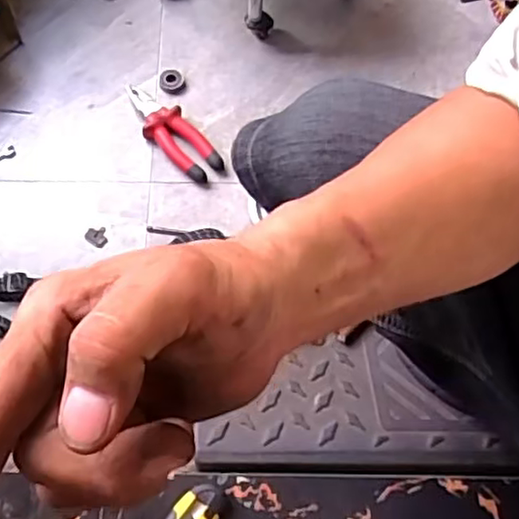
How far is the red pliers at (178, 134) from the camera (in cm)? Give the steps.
Edge pixels: (129, 85), (208, 176)
Actual span across the view ≈ 17.6 cm
Span in the image = √((208 − 129)² + (176 − 85)²) = 121 px
Focal length ≈ 630 px
Distance from the camera = focal length × actual span / span in the image = 630 × 17.6 / 121 = 91.6 cm
